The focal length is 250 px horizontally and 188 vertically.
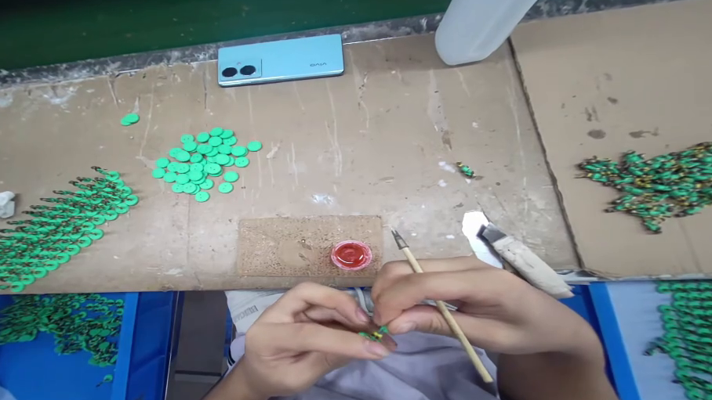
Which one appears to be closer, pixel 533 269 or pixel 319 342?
pixel 319 342

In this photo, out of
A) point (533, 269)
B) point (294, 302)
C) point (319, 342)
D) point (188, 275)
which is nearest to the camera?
point (319, 342)

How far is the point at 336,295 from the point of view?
15.8 centimetres

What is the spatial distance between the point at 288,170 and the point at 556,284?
0.309 meters

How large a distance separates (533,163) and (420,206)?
135 mm

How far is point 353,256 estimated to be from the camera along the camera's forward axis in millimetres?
268

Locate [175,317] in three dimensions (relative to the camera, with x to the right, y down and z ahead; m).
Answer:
(-0.364, 0.320, 0.410)

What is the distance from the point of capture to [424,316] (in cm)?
15.0

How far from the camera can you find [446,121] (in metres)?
0.336

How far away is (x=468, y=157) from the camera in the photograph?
12.82 inches

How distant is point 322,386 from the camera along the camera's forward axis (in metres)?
0.264

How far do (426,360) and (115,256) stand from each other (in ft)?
1.381

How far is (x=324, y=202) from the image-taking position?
0.949 feet

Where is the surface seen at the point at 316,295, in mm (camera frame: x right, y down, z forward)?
(-25, 85, 158)

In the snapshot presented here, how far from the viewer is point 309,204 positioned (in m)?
0.285

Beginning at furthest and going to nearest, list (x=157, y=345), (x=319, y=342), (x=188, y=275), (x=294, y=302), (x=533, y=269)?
(x=157, y=345) → (x=533, y=269) → (x=188, y=275) → (x=294, y=302) → (x=319, y=342)

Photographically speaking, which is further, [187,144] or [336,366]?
[187,144]

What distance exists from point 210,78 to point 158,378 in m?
0.680

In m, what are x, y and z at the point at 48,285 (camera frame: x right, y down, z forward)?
(-0.376, 0.137, 0.214)

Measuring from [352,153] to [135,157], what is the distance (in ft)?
0.912

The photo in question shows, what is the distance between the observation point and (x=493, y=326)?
155 millimetres

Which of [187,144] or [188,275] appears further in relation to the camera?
[187,144]

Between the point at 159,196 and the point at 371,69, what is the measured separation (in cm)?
33.6
